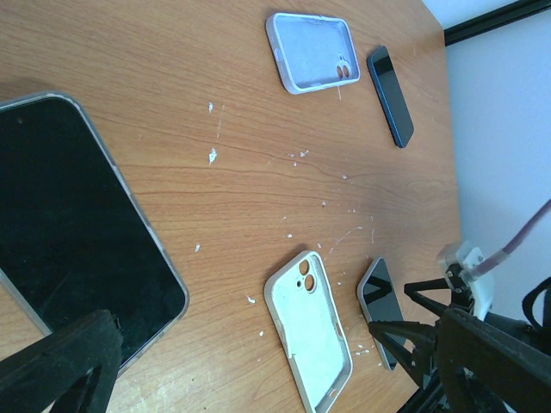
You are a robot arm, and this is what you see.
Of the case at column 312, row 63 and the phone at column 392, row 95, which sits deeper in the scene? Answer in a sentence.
Comparing how far the case at column 312, row 63 and the phone at column 392, row 95 are from the camera, the farther is the phone.

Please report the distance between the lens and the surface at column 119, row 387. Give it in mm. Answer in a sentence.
The surface at column 119, row 387 appears at a camera distance of 197 mm.

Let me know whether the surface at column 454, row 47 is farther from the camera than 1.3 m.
no

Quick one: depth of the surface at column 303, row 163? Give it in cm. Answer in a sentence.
Relative to the camera, the surface at column 303, row 163 sits at a depth of 34 cm.

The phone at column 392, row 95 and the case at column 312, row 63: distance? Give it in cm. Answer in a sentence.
In the real scene, the phone at column 392, row 95 and the case at column 312, row 63 are separated by 20 cm, point to point.

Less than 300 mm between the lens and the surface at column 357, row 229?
no

